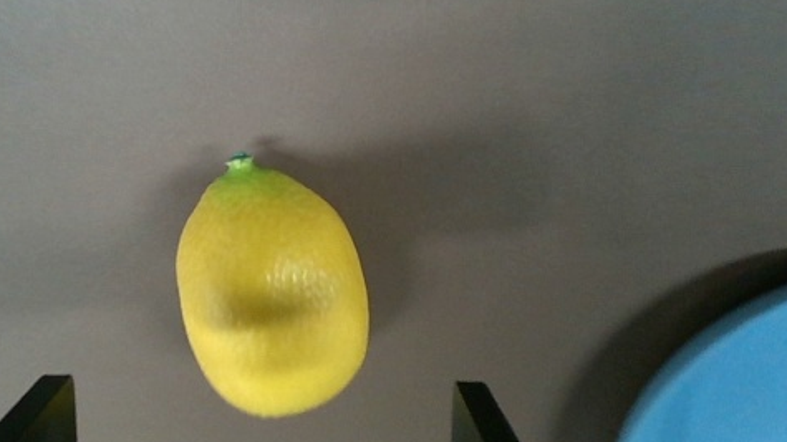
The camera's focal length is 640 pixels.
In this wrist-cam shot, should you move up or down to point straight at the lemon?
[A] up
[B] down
A
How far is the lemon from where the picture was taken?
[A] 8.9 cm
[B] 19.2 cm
B
